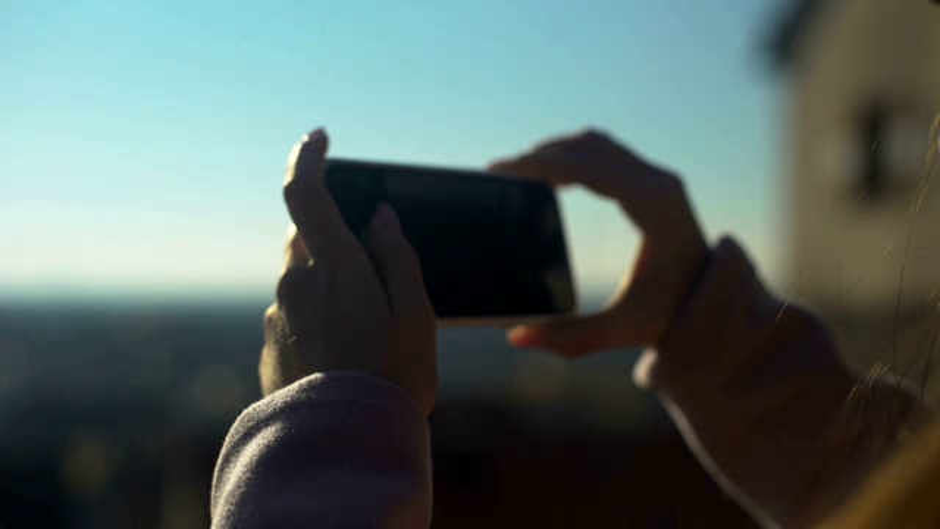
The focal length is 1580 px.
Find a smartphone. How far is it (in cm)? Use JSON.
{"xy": [469, 235], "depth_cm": 81.4}
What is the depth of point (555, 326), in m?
0.846
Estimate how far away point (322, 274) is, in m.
0.668
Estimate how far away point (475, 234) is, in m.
0.817
